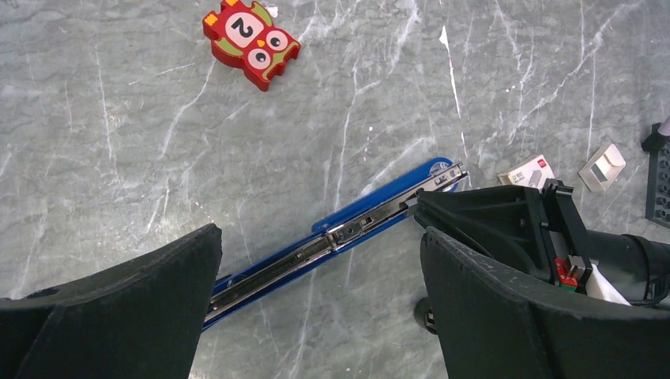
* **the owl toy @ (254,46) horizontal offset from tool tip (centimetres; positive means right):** -6.0
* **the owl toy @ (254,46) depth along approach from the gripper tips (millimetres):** 183
